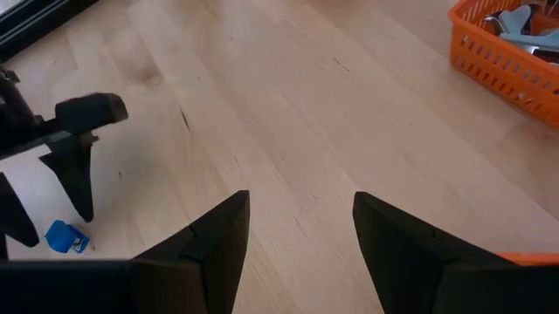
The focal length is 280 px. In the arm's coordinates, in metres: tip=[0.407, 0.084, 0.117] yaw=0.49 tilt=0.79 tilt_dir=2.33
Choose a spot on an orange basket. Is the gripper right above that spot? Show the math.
Orange basket: at (505, 69)
Spot straight below the gripper: (333, 240)
Offset right in the image: about 0.139 m
Offset up in the image: about 0.118 m
Image right, in the arm's axes = (cos(yaw), sin(yaw)) = (cos(0.49), sin(0.49)) = (0.882, 0.471)
Image up, in the arm's axes = (-sin(yaw), cos(yaw)) = (-0.471, 0.882)
Move = offset right * image right + offset up * image up = 0.139 * (0.882, 0.471) + 0.118 * (-0.471, 0.882) = (0.067, 0.170) m
New position = tip + move = (0.407, 0.084) + (0.067, 0.170) = (0.474, 0.254) m
Length of the move = sqrt(0.067^2 + 0.170^2) = 0.183 m
Lined up (within 0.02 m)? 0.183 >= 0.02, so no
